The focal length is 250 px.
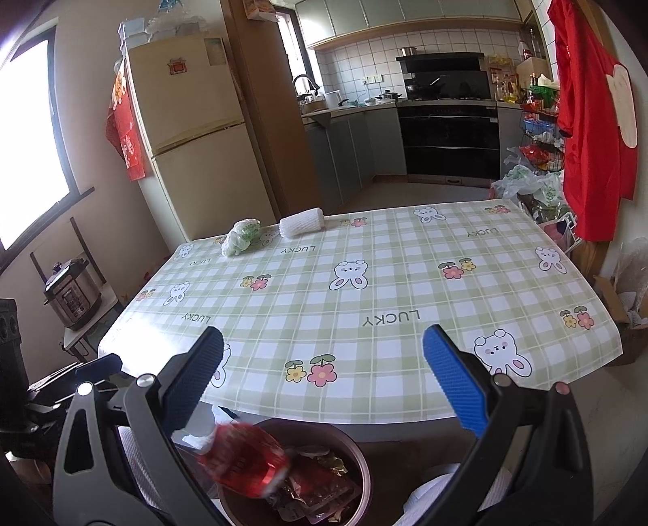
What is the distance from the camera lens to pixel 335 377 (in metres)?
0.319

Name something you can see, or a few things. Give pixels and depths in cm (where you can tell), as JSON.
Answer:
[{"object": "fridge", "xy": [190, 133], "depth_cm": 79.1}, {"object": "pressure cooker", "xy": [73, 293]}, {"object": "bin", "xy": [360, 457], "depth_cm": 28.9}, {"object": "table", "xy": [364, 283], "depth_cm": 47.0}, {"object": "red apron", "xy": [591, 129]}]

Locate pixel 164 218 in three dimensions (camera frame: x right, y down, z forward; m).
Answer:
(-0.736, -0.191, 0.969)

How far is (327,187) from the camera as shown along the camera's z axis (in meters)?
1.705

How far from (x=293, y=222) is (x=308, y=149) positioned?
2.707 feet

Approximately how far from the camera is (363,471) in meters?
0.268

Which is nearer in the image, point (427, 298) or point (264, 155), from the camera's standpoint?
point (427, 298)

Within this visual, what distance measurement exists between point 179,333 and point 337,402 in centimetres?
37.7

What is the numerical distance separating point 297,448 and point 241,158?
1.101 metres

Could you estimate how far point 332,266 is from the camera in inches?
21.27

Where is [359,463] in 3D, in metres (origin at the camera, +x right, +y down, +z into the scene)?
(0.054, 0.310, 0.282)

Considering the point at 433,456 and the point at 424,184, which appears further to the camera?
the point at 424,184

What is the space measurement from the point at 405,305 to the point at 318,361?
0.169m

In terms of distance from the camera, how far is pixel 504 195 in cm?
112.6

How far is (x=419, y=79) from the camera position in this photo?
1865 mm

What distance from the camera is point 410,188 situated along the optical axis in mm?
2109

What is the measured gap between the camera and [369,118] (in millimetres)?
2031
